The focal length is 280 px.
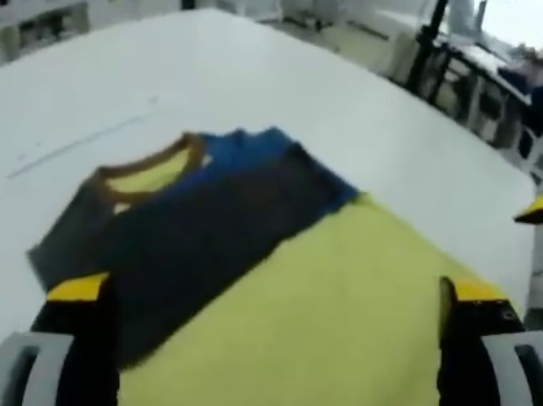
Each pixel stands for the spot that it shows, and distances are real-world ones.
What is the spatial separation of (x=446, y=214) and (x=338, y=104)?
26.2cm

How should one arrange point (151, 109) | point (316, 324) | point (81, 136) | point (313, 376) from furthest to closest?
point (151, 109)
point (81, 136)
point (316, 324)
point (313, 376)

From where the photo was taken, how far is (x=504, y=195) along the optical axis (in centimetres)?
35.4

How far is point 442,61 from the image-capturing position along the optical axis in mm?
1240

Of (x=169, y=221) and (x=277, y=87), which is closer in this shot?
(x=169, y=221)

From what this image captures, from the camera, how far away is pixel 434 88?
1.35 m

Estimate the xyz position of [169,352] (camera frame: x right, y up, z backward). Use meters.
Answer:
(-0.076, -0.116, -0.178)

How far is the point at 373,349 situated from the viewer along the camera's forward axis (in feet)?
0.65

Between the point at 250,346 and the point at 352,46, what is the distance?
12.642ft

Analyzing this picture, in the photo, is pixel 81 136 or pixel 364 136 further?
pixel 364 136

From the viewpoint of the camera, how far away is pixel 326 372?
184mm

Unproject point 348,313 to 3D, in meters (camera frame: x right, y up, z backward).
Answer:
(0.066, -0.097, -0.220)

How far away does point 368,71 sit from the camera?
588mm

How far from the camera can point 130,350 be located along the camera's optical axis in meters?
0.17

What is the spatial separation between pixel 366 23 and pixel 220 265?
16.181 feet

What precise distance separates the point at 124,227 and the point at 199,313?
108mm

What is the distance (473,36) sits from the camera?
0.56 m

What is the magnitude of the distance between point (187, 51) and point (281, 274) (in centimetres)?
53.9

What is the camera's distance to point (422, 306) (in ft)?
0.74

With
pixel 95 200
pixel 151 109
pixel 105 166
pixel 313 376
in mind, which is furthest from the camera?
pixel 151 109

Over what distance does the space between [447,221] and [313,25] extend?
3.33 metres

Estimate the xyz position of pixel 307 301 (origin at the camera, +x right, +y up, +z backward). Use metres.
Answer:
(0.030, -0.085, -0.224)
